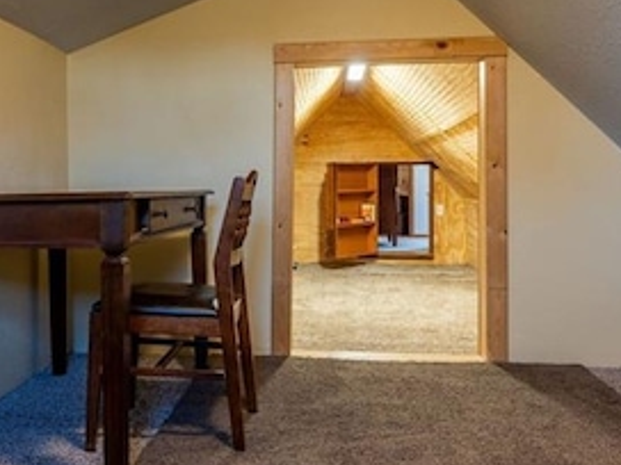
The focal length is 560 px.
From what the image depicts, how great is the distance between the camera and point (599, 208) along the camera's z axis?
2.39 meters

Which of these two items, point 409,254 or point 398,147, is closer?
point 398,147

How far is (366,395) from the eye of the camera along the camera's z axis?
2110 millimetres

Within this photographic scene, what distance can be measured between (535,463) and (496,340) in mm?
985

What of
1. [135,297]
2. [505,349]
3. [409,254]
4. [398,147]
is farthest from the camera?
[409,254]

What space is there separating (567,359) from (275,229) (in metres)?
1.45

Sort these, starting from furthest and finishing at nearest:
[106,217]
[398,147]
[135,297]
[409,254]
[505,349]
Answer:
[409,254]
[398,147]
[505,349]
[135,297]
[106,217]

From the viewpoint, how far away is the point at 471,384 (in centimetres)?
221

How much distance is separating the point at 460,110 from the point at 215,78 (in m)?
2.24

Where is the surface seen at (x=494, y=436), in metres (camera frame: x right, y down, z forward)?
(0.58, 0.63, 1.71)

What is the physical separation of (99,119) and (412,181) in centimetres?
999

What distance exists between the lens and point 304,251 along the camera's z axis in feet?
23.1

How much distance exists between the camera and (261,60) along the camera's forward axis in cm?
265

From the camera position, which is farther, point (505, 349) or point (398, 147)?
point (398, 147)

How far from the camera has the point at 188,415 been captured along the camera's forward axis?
1951mm

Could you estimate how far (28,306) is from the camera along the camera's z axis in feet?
7.88

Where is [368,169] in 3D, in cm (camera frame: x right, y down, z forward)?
(87, -90, 786)

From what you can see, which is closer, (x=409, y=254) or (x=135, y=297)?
(x=135, y=297)

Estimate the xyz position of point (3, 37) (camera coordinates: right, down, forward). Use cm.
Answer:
(-113, -74, 220)

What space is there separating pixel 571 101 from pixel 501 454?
158 cm

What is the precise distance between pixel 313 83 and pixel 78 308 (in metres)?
2.51

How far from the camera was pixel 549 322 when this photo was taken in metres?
2.44

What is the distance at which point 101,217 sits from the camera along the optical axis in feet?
4.77
